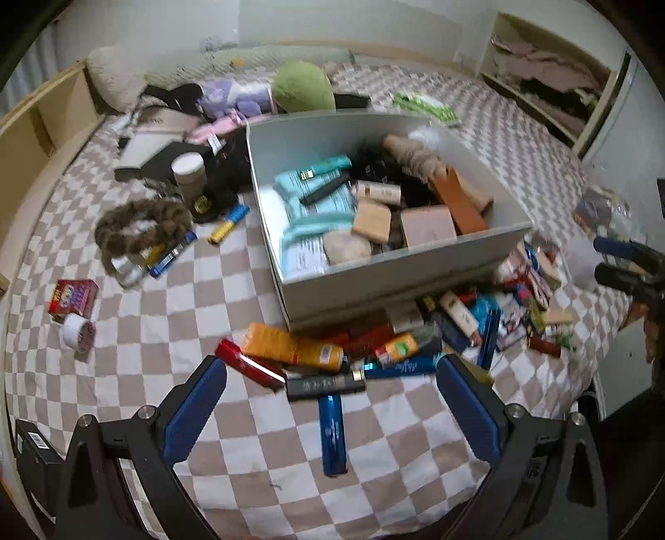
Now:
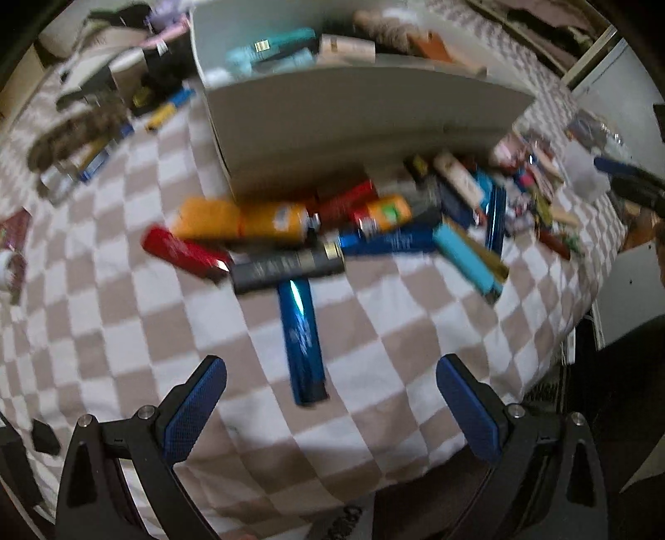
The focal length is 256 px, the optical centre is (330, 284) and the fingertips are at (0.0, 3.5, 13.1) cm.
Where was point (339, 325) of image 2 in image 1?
[359, 426]
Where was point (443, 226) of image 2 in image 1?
[441, 354]
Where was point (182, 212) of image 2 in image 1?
[249, 335]
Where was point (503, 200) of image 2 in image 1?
[497, 322]
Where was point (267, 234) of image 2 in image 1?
[314, 362]
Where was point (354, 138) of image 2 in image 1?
[379, 295]
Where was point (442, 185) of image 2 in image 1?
[445, 319]
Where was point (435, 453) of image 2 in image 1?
[423, 515]
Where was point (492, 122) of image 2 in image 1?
[493, 257]
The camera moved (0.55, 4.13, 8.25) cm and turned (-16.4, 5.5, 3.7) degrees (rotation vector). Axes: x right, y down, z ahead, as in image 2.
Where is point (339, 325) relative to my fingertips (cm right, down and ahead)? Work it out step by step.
In image 1: (359, 426)
Lens distortion: too large to triangulate
Estimated depth ≈ 17.2 cm
Right of the camera = (x - centre x) * depth / focal length = (339 - 330) * 17.2 / 256 = 0.6 cm
Down from the camera = (y - centre y) * depth / focal length = (325 - 284) * 17.2 / 256 = 2.8 cm
From the fingertips = (right, down, depth) - fingertips = (0.6, 2.8, 17.2) - (0.0, 3.5, 13.1) = (0.6, -0.7, 4.1) cm
If I closed now, would that point be between the fingertips? no
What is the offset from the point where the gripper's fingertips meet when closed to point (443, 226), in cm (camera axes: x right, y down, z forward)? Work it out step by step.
In image 1: (441, 354)
Lens distortion: too large to triangulate
Estimated depth ≈ 18.8 cm
Right of the camera ≈ 9.1 cm
Down from the camera ≈ -4.7 cm
From the fingertips = (right, down, depth) - fingertips = (9.1, -4.7, 18.8) - (0.0, 3.5, 13.1) = (9.1, -8.2, 5.7) cm
If I closed now, would that point be between the fingertips? no
